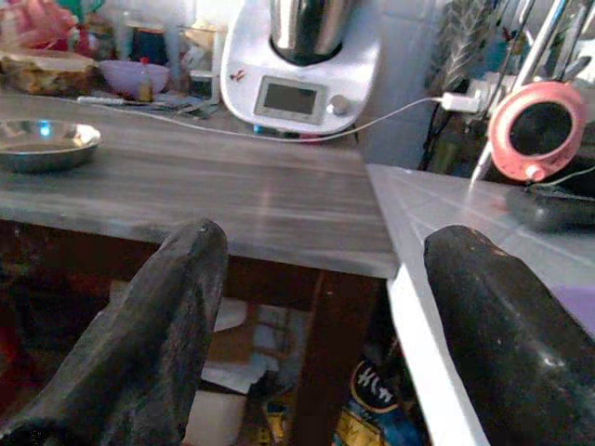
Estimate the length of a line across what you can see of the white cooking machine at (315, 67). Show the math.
True size ≈ 27.1 cm
Edges: (221, 67), (376, 67)
Size in pixels = 376 - 221 = 155 px
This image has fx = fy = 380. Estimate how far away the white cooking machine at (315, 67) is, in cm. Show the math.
Depth = focal length · true size / size in pixels = 380 · 27.1 / 155 = 66.4 cm
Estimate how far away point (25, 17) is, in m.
0.696
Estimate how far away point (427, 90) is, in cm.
80.7
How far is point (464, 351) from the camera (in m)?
0.078
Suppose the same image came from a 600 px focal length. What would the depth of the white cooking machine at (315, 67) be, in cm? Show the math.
Depth = focal length · true size / size in pixels = 600 · 27.1 / 155 = 104.9 cm
